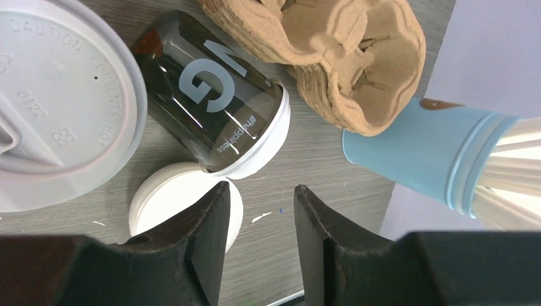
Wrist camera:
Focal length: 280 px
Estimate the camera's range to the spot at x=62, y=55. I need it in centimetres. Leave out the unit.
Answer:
9.8
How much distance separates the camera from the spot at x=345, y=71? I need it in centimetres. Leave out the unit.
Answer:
26.6
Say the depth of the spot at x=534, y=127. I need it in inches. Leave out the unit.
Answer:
8.9
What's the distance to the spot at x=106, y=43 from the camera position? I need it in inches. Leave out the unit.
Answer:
4.1
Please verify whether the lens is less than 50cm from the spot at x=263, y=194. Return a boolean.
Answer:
true
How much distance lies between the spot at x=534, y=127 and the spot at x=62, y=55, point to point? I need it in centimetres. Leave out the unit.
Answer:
32.0
